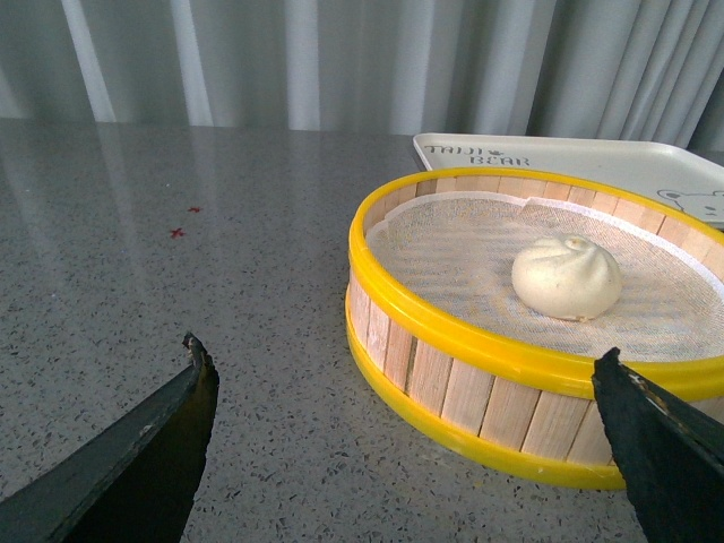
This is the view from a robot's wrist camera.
* **the basket at 498,386 observed depth:** 18.0 centimetres
* **point 644,332 z distance from camera:** 24.6 centimetres
* **camera depth of point 180,365:** 24.7 centimetres
* **excess range of point 328,453 relative to point 545,376:** 3.8 centimetres
* **estimated depth of point 238,240:** 37.4 centimetres
* **the basket at 498,386 to point 255,450 straight line:** 11.1 centimetres
